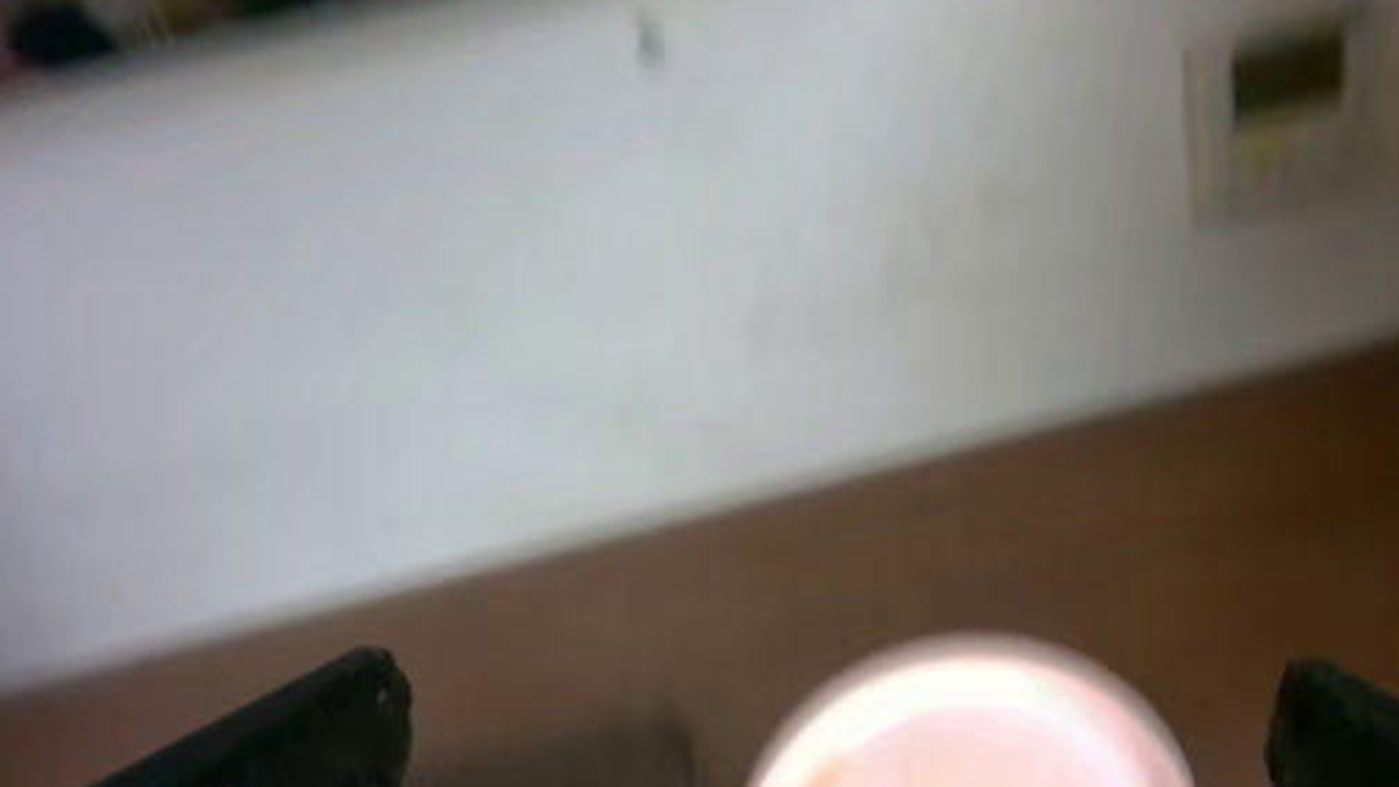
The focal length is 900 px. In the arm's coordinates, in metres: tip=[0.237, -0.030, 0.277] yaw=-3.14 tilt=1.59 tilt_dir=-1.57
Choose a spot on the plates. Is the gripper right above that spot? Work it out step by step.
Plates: pixel (968, 766)
Where the gripper would land: below the picture
Gap right in the picture ~ 0.000 m
Gap up in the picture ~ 0.244 m
Picture right, in the arm's axes = (cos(yaw), sin(yaw)) = (cos(-3.14), sin(-3.14)) = (-1.000, -0.002)
Picture up, in the arm's axes = (-sin(yaw), cos(yaw)) = (0.002, -1.000)
Move = gap right * picture right + gap up * picture up = 0.000 * (-1.000, -0.002) + 0.244 * (0.002, -1.000) = (0.000, -0.244) m
Goal = tip + move = (0.237, -0.030) + (0.000, -0.244) = (0.237, -0.274) m
Distance to move = sqrt(0.000**2 + (-0.244)**2) = 0.244 m
Lined up (within 0.02 m)? 0.244 >= 0.02, so no
